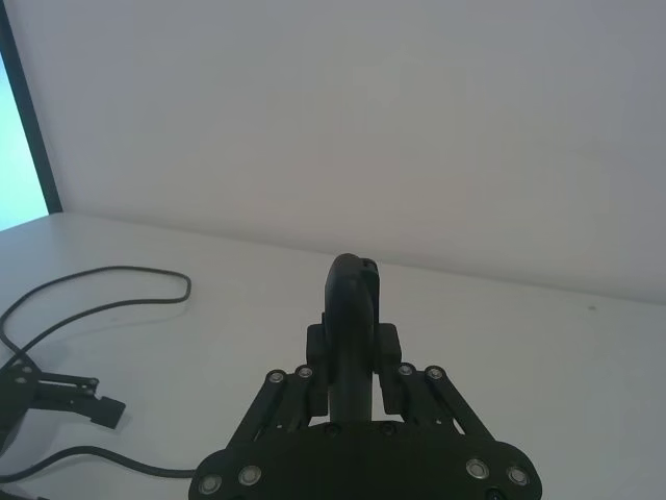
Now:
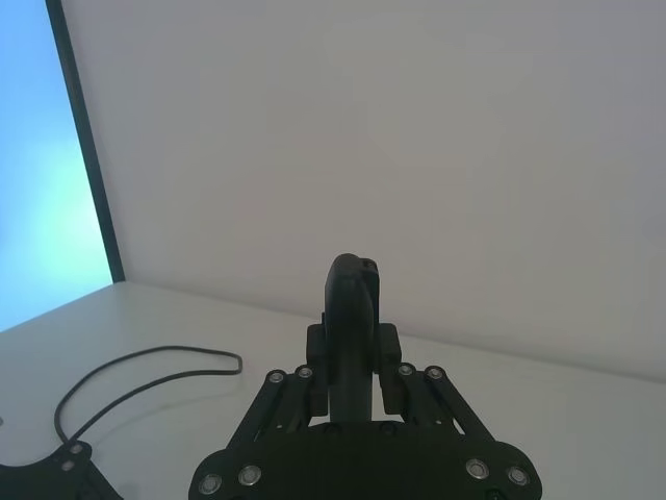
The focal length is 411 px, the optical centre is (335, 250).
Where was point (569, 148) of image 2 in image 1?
[511, 70]
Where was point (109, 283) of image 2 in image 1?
[44, 214]
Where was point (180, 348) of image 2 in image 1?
[127, 270]
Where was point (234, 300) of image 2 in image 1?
[182, 229]
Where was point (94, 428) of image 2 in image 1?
[41, 343]
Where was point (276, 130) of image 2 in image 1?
[224, 46]
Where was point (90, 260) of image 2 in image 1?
[20, 190]
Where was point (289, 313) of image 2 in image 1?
[240, 239]
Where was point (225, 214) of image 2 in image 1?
[170, 137]
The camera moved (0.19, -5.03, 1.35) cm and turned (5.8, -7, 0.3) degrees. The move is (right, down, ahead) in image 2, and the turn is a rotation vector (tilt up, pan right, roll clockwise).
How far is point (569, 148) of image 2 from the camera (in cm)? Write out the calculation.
In image 1: (511, 70)
Lens distortion: small
Without the rotation = (511, 70) rotated by (-5.8, 7, -0.3) degrees = (565, 107)
Parallax in y = 107 - 148 = -41 px
Pixels from centre = 107 - 250 = -143 px
Depth = (focal length · move down - pixels from centre · move ahead) / parallax = (411 · (-5.03) - (-143) · 1.35) / (-41) = (-2067.33 - (-193.05)) / (-41) = -1874.28 / (-41) = 45.7 cm
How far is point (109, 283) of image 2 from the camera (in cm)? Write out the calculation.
In image 1: (44, 214)
Lens distortion: small
Without the rotation = (44, 214) rotated by (-5.8, 7, -0.3) degrees = (114, 258)
Parallax in y = 258 - 283 = -25 px
Pixels from centre = 258 - 250 = 8 px
Depth = (focal length · move down - pixels from centre · move ahead) / parallax = (411 · (-5.03) - 8 · 1.35) / (-25) = (-2067.33 - 10.8) / (-25) = -2078.13 / (-25) = 83.1 cm
